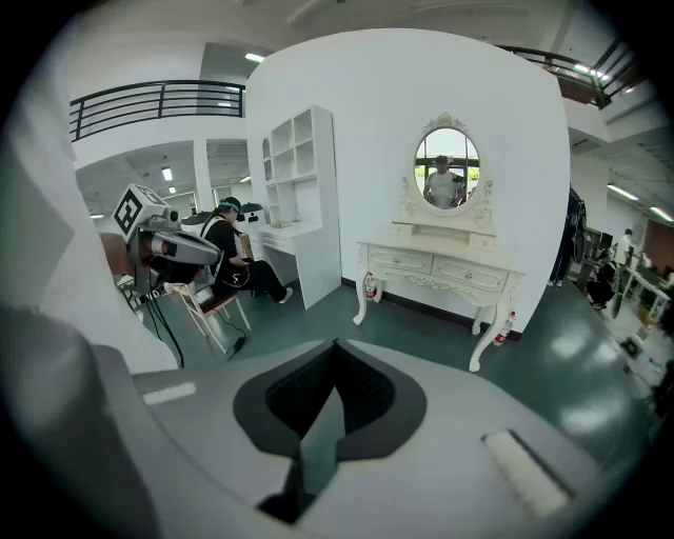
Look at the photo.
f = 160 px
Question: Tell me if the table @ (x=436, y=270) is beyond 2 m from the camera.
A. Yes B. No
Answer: B

